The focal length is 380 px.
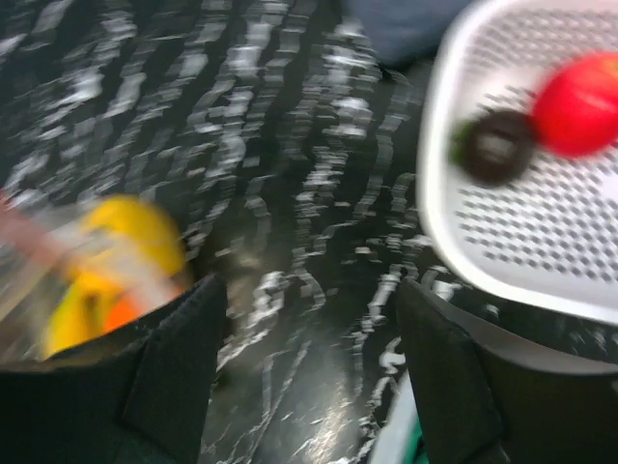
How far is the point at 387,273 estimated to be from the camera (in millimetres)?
347

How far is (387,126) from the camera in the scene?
0.368 metres

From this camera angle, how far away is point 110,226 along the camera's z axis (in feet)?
0.940

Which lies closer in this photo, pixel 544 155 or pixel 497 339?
pixel 497 339

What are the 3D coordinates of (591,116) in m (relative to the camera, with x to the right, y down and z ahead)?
(0.204, -0.088, 0.274)

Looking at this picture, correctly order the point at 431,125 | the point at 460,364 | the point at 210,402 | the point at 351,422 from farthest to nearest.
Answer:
the point at 351,422 → the point at 431,125 → the point at 210,402 → the point at 460,364

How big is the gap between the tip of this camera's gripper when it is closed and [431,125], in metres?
0.183

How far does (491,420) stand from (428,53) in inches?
15.31

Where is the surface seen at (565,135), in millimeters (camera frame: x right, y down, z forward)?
(196, -78, 290)

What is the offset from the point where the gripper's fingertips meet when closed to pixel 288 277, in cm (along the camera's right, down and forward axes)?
(-2.1, 2.0, 20.9)

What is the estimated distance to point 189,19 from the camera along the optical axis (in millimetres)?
415

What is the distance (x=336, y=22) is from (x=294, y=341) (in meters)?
0.325

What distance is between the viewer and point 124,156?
40.0cm

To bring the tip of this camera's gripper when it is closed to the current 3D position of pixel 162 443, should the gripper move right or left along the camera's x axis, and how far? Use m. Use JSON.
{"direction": "left", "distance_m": 0.025}

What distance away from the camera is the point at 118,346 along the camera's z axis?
0.251ft

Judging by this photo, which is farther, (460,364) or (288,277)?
(288,277)

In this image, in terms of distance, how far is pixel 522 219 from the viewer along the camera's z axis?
0.334 meters

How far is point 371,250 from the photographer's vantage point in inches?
13.87

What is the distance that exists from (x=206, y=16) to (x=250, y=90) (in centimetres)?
10.6

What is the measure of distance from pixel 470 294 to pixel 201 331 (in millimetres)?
298

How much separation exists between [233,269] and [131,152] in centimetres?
17.1

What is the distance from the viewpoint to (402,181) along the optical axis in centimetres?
35.8

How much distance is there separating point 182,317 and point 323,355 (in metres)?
0.261

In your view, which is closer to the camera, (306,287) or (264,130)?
(306,287)

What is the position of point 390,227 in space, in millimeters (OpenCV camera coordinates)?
(72, -8, 353)

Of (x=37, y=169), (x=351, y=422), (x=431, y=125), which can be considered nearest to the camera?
(x=431, y=125)

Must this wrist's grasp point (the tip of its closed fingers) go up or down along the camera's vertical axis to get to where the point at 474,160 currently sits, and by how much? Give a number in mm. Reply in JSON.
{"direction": "up", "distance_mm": 79}
